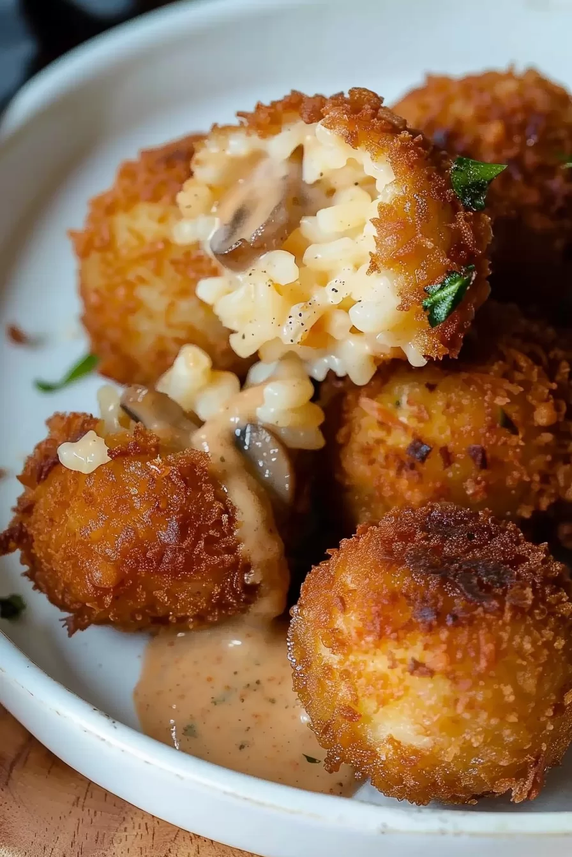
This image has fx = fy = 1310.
Tell me how wide the arancini ball @ (334, 236) is.
=> 4.2 centimeters.
need distance the arancini ball @ (334, 236) to the mushroom slice @ (260, 212)
=> 1.3 centimeters.
How big is the mushroom slice @ (260, 212) along its longest side?
=> 2.2 centimeters.
Pick the farther one: the arancini ball @ (334, 236) or the green parsley garnish @ (69, 375).
=> The green parsley garnish.
The green parsley garnish @ (69, 375), length end to end?
=> 1.3 centimeters.
Not the length, the width: how wide is the mushroom slice @ (260, 212)?
=> 1.2 centimeters.
